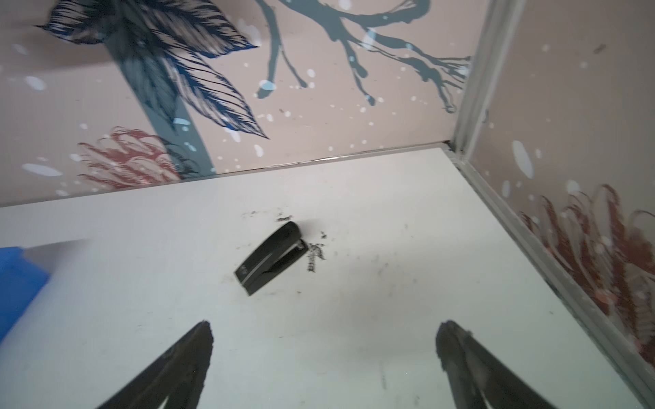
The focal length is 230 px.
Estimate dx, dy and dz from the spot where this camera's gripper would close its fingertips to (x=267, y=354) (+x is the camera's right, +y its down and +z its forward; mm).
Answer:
(-65, 111, 163)

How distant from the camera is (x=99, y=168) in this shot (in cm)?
51.6

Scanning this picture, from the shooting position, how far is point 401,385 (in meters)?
0.23

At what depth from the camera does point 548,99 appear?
0.32 m

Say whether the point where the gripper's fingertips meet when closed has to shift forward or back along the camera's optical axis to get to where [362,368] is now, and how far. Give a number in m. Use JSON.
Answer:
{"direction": "forward", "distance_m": 0.145}

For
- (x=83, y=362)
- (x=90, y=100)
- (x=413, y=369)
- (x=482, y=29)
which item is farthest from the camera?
(x=90, y=100)

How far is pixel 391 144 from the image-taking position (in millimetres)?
537

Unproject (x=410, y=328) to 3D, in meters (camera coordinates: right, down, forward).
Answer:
(0.096, 0.136, 0.261)

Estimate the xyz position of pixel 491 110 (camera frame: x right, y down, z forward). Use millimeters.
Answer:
(314, -162, 436)

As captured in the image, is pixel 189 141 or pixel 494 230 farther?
pixel 189 141

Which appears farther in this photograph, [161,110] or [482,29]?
[161,110]

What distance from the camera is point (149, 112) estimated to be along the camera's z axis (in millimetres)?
458

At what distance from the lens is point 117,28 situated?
0.37 metres

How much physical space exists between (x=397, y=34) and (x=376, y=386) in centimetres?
48.6

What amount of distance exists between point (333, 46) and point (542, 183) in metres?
0.40

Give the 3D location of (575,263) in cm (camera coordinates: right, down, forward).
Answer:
(34.7, 8.2, 31.9)

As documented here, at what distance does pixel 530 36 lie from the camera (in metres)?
0.34

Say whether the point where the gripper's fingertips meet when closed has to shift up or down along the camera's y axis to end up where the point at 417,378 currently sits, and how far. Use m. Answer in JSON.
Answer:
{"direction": "down", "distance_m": 0.116}

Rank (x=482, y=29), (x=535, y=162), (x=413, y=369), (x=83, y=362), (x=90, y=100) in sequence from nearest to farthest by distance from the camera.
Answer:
1. (x=413, y=369)
2. (x=83, y=362)
3. (x=535, y=162)
4. (x=482, y=29)
5. (x=90, y=100)

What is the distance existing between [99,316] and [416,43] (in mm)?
631

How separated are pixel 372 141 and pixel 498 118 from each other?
0.24m

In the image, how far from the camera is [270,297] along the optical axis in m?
0.30

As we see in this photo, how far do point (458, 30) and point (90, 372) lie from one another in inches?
27.43

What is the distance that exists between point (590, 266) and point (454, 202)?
0.17 m

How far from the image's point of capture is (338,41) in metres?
0.41

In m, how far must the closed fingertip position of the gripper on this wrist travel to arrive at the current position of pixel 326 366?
0.19

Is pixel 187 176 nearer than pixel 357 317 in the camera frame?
No
